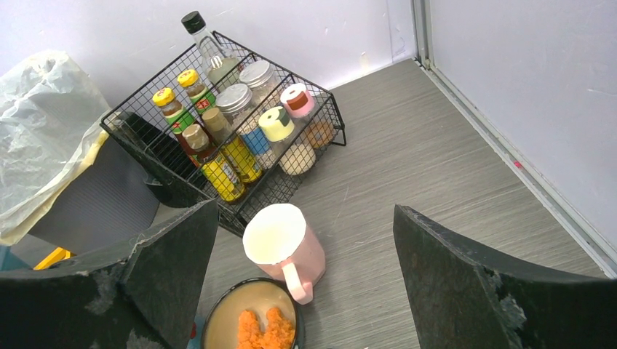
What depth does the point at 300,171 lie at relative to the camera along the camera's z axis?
529 mm

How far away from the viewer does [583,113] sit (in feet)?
1.131

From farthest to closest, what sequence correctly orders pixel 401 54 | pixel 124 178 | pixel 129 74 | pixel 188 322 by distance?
pixel 401 54 → pixel 129 74 → pixel 124 178 → pixel 188 322

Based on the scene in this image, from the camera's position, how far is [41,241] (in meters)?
0.725

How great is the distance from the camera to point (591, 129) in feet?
1.121

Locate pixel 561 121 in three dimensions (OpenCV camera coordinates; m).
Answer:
(0.308, -0.067, 0.382)

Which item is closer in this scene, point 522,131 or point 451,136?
point 522,131

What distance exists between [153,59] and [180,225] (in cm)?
68.2

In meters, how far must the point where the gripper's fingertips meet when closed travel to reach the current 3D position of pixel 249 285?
0.289

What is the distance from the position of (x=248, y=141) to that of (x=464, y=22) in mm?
410

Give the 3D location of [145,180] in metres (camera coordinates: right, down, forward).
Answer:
(-0.331, 0.010, 0.627)

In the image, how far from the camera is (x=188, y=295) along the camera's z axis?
0.116 meters

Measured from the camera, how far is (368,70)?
0.758 metres

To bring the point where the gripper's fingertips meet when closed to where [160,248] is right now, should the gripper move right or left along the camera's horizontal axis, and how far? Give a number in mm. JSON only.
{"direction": "left", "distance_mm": 42}

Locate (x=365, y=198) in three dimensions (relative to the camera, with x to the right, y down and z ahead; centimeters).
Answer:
(8.8, 3.6, 50.4)

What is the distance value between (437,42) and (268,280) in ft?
1.901

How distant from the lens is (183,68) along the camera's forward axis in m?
0.688

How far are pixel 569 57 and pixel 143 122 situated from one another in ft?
2.032

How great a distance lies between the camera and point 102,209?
0.558 m

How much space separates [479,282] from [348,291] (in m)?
0.365

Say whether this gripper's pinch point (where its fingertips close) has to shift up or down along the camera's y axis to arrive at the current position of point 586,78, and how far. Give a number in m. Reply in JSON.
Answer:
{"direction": "up", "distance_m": 0.119}

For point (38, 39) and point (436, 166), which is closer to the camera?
point (436, 166)

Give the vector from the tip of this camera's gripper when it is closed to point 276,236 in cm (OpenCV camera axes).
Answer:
(-3.7, 5.5, 22.3)

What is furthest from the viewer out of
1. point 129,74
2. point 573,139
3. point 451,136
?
point 129,74

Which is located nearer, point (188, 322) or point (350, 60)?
point (188, 322)

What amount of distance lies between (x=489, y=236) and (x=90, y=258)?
432 mm

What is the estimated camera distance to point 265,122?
0.480 m
